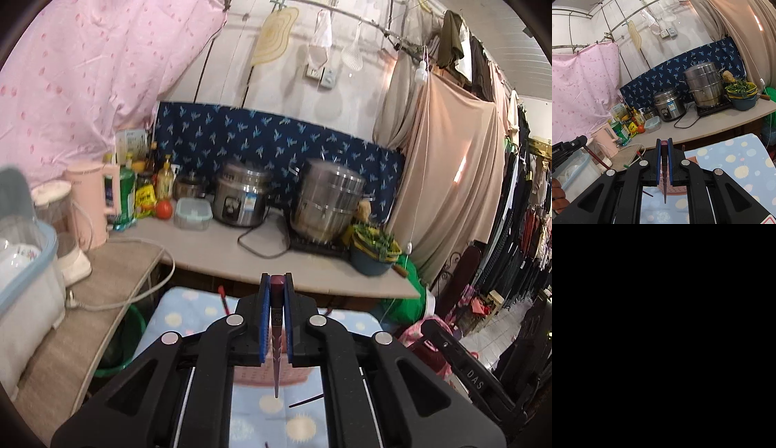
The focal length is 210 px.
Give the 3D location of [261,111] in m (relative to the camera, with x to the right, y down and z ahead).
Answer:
(-0.078, -0.562, 0.963)

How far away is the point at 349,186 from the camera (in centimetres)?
76.7

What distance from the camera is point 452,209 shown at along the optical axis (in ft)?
3.220

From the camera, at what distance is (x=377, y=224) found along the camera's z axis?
1.086m

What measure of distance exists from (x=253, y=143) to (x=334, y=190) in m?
0.514

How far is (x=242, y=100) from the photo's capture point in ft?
3.385

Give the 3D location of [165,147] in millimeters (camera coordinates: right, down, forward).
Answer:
(-625, -428, 1011)

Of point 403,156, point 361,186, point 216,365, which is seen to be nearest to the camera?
point 216,365

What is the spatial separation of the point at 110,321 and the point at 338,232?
33.27 inches

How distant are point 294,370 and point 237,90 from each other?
49.16 inches

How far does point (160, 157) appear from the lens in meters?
1.030

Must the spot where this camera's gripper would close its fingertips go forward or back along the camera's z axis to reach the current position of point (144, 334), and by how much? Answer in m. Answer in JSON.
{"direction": "forward", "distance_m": 0.249}

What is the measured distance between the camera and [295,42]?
2.927 ft

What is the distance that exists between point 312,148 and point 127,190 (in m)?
0.890

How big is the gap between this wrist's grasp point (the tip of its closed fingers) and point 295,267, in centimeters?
64.8

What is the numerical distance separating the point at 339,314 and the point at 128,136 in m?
1.156

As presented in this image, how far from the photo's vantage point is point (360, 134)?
1153 millimetres

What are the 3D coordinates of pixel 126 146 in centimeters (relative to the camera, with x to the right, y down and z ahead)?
(-70.0, -36.0, 75.7)

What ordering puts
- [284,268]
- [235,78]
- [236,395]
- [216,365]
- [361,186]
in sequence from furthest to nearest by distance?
1. [235,78]
2. [361,186]
3. [284,268]
4. [236,395]
5. [216,365]

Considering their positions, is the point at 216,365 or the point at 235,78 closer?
the point at 216,365

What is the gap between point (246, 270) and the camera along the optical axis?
2.191 feet

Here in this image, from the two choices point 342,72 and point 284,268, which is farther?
point 342,72

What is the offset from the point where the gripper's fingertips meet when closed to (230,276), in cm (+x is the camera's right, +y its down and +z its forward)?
(-14.4, 12.8, 50.2)

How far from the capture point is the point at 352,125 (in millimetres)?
1125

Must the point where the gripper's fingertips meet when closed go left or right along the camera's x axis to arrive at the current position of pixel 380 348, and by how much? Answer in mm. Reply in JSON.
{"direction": "right", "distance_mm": 35}

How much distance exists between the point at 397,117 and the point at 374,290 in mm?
987
